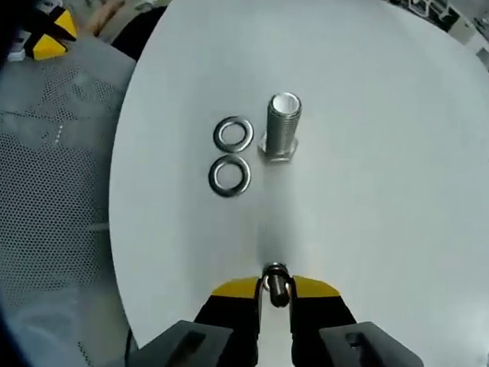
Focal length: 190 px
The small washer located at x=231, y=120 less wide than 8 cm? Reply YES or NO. YES
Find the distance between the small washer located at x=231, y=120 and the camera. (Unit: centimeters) 16.9 cm
